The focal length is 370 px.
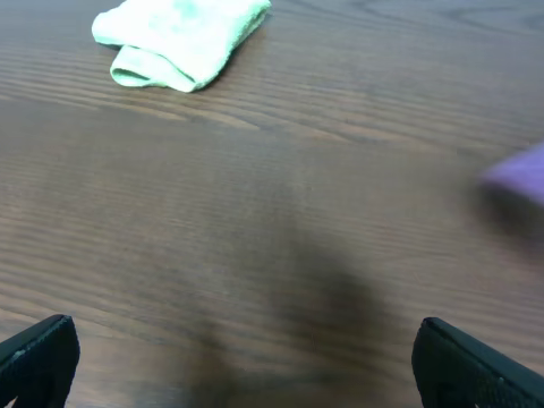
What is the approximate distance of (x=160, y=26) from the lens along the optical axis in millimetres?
332

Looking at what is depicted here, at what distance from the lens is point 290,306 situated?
0.214 metres

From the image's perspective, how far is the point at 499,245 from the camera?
0.255 m

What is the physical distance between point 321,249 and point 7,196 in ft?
0.711

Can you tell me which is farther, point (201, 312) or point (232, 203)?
point (232, 203)

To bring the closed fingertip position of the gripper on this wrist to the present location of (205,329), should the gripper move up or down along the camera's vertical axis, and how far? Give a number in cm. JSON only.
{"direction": "down", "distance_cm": 3.5}

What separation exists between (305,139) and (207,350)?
0.178m

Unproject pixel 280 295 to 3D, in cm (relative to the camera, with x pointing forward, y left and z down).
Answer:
(21.7, -0.5, 5.4)

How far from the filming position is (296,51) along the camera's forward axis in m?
0.378

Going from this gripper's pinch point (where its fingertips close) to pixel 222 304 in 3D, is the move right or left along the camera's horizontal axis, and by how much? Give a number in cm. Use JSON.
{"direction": "left", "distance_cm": 2.0}

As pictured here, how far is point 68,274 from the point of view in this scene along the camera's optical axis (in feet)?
0.690

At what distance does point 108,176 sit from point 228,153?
0.296ft

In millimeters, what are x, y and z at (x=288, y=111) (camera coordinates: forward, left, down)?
(319, -13, -79)

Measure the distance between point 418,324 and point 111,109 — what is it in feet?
0.913

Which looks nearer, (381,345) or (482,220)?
(381,345)

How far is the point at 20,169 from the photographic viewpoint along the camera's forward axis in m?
0.254

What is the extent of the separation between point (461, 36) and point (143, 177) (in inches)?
15.13

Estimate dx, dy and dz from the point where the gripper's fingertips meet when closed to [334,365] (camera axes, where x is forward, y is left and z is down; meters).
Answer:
(0.102, -0.042, 0.051)

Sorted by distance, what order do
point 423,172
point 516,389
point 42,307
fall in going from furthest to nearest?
point 423,172 > point 42,307 > point 516,389

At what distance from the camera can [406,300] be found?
0.223 meters

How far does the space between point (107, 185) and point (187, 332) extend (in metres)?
0.123

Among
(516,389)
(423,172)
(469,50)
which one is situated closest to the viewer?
(516,389)

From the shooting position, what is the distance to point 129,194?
9.84 inches

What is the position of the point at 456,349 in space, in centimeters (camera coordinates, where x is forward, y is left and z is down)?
(7.9, -3.8, 3.0)

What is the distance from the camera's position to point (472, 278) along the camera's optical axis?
0.779 ft

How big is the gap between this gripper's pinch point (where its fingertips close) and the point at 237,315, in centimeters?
11.6

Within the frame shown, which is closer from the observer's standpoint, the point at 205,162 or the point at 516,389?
the point at 516,389
